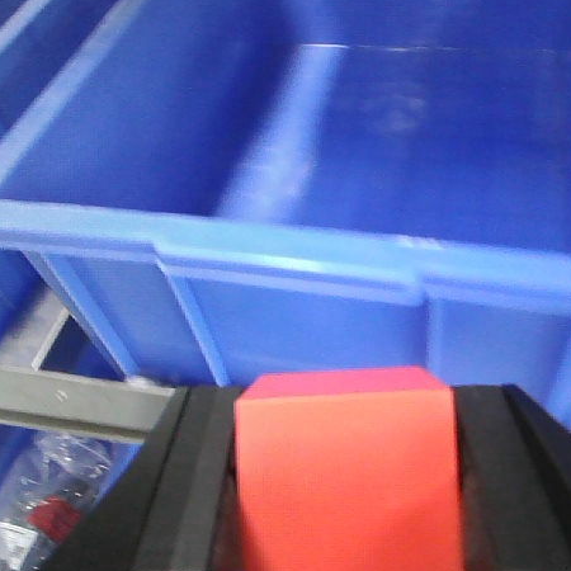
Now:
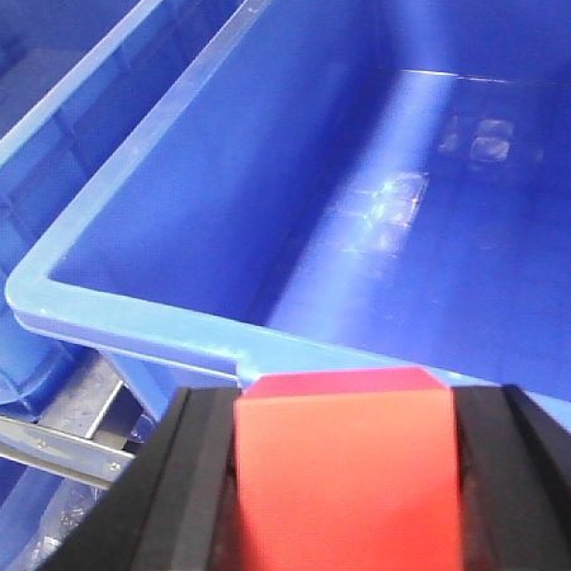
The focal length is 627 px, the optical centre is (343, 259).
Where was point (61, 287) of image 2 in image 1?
[0, 205]
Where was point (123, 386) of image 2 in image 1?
[62, 324]
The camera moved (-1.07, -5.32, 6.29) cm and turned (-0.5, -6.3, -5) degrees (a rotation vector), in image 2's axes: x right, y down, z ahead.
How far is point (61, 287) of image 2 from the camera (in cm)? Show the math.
Same point in image 1: (0, 205)
Lens distortion: small
Corrected for the turn = (0, 205) rotated by (0.5, 6.3, 5) degrees = (90, 177)
Parallax in y = 177 - 287 = -110 px
Pixels from centre = 177 - 259 = -82 px
Depth = (focal length * move down - pixels from centre * move ahead) / parallax = (627 * (-5.32) - (-82) * 6.29) / (-110) = (-3335.64 - (-515.78)) / (-110) = -2819.86 / (-110) = 25.6 cm
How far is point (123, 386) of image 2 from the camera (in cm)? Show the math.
Same point in image 1: (62, 324)
Lens distortion: small
Corrected for the turn = (62, 324) rotated by (0.5, 6.3, 5) degrees = (137, 295)
Parallax in y = 295 - 386 = -91 px
Pixels from centre = 295 - 259 = 36 px
Depth = (focal length * move down - pixels from centre * move ahead) / parallax = (627 * (-5.32) - 36 * 6.29) / (-91) = (-3335.64 - 226.44) / (-91) = -3562.08 / (-91) = 39.1 cm
